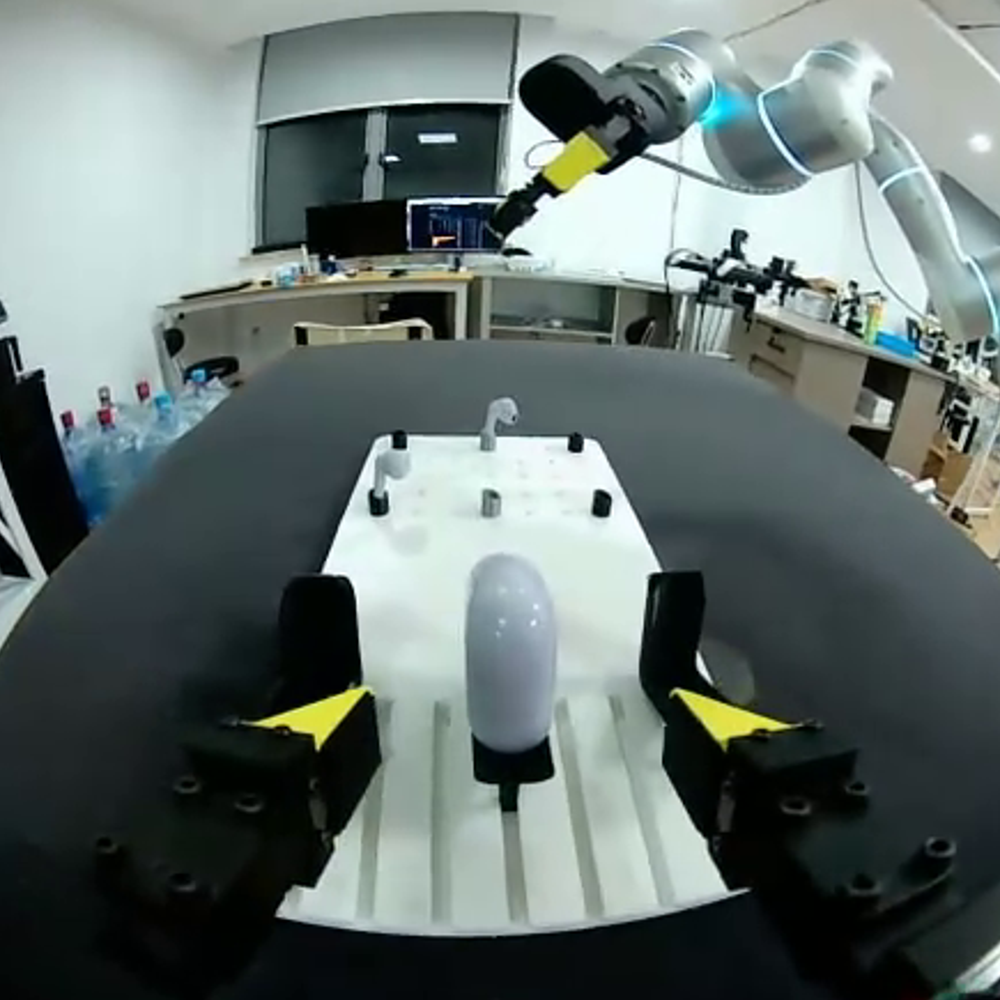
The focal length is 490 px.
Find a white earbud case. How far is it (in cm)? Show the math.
Location: (509, 644)
Edge pixels: (465, 654), (555, 654)
Apparent size = 555 - 465 = 90 px
True size ≈ 2.2 cm
Depth = focal length · true size / apparent size = 490 · 2.2 / 90 = 12.0 cm
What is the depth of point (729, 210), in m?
2.309
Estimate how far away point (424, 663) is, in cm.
16.9
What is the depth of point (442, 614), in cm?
19.2
